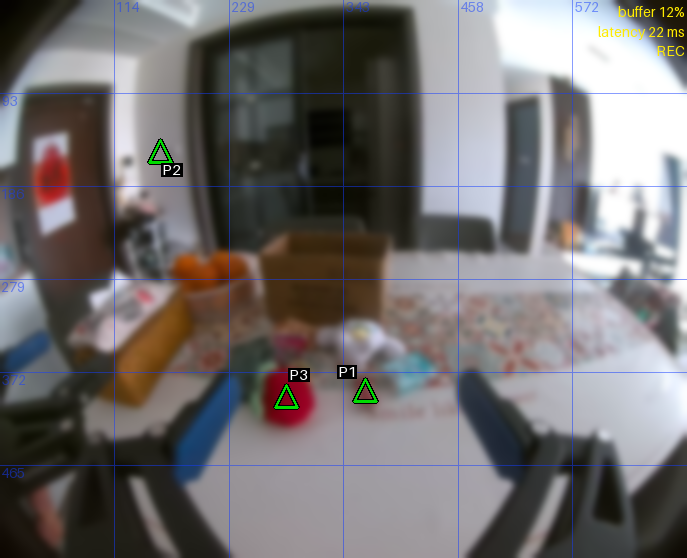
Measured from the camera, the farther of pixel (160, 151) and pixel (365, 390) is pixel (160, 151).
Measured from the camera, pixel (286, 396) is 30.3 cm away.
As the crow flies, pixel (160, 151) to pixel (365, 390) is 211.9 cm.
